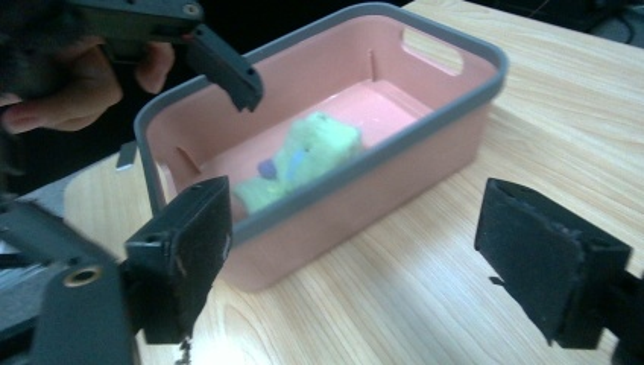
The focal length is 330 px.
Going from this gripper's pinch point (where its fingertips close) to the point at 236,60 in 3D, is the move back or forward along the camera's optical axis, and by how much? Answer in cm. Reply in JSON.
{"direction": "forward", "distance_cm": 3.7}

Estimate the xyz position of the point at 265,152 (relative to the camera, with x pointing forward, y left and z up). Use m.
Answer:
(0.356, 0.061, 0.031)

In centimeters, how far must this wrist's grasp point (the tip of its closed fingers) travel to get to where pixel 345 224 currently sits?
13.8

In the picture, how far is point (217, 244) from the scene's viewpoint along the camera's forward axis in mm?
87

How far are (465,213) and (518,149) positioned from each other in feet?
0.283

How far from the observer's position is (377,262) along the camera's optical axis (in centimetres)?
25.0

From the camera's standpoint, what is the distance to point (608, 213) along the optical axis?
0.236 m

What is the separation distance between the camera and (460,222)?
25.6 centimetres

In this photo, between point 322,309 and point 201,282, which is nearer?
point 201,282

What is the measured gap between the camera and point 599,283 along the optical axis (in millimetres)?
62

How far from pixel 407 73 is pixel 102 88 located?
28.1cm

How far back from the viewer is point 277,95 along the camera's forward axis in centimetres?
35.9

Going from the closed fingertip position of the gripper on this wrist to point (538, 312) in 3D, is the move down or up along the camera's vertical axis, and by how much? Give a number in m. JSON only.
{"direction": "down", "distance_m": 0.023}

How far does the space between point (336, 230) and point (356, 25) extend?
23.2cm

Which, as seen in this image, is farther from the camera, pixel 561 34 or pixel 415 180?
pixel 561 34

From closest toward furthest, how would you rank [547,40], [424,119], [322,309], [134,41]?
[134,41] < [424,119] < [322,309] < [547,40]

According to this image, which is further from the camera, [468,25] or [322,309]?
[468,25]

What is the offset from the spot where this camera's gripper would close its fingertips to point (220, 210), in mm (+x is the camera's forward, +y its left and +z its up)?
(-23, 36, -1)

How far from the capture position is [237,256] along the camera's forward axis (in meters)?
0.208

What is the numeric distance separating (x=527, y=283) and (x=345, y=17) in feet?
1.099

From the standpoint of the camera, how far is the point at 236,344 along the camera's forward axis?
9.14 inches

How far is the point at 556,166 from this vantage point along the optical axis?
0.887 ft

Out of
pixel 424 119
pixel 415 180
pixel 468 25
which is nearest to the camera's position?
pixel 424 119

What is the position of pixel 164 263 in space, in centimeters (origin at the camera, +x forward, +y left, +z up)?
(6.6, 3.1, -1.6)

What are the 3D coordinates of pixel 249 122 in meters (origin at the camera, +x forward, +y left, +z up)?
(0.362, 0.078, 0.065)

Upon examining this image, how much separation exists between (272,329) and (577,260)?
0.211 m

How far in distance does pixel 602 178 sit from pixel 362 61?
0.254 m
